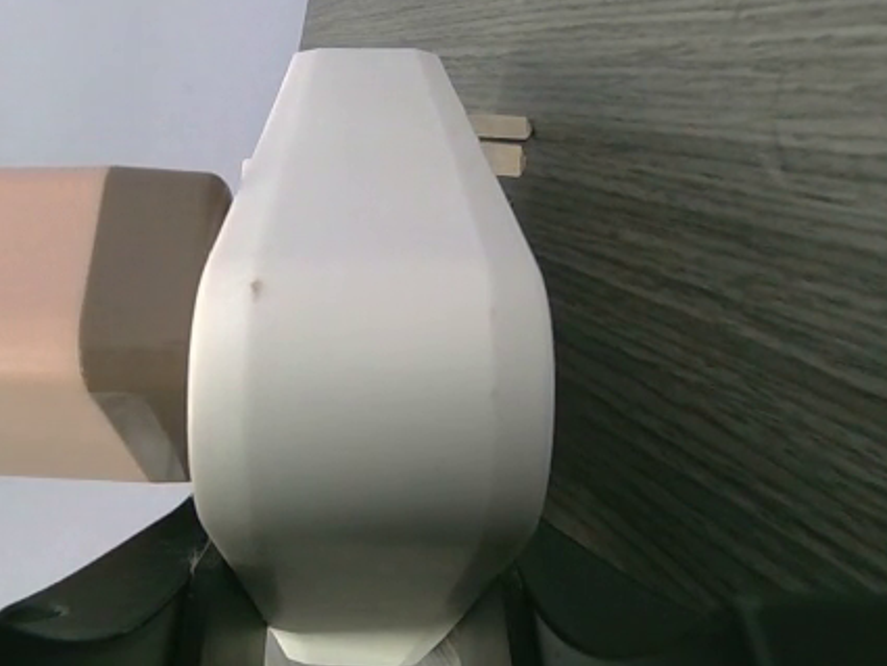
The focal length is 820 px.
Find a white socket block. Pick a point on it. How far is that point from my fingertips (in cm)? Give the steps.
Where the fingertips would meet: pixel (367, 471), depth ≈ 14.9 cm
White socket block: pixel (372, 330), depth ≈ 7.5 cm
Forward = object depth - fingertip depth = 7.5 - 14.9 = -7.4 cm
Right of the fingertips ≈ 0.2 cm
Down from the fingertips ≈ -2.2 cm
Straight-line distance = √(forward² + right² + down²) = √((-7.4)² + 0.2² + (-2.2)²) = 7.7 cm
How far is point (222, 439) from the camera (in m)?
0.075
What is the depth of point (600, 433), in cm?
14.1
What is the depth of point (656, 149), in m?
0.133
